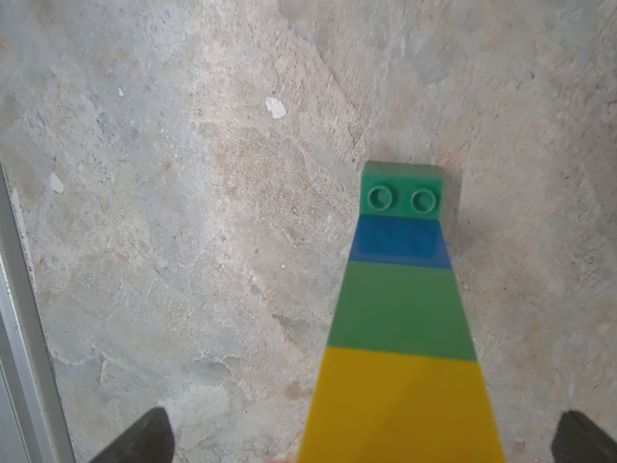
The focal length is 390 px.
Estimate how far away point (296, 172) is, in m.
0.170
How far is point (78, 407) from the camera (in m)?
0.222
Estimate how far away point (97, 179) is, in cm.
17.8
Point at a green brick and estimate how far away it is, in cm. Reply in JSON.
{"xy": [400, 189], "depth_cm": 15.2}
